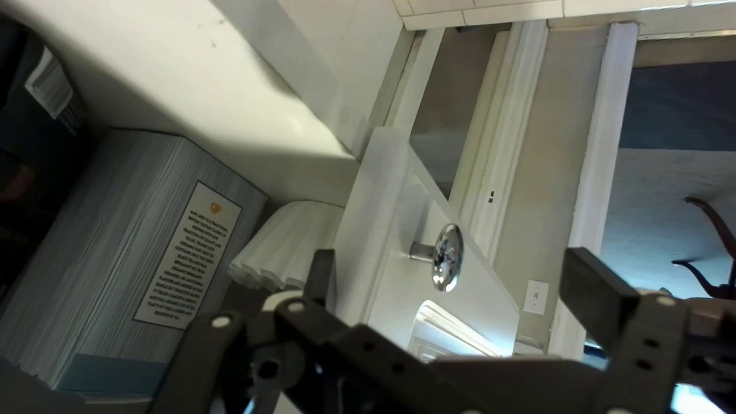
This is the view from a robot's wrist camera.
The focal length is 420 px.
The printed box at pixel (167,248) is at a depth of 225 mm.
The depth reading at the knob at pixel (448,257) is 182 mm.
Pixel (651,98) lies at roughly 2084 mm from the camera.
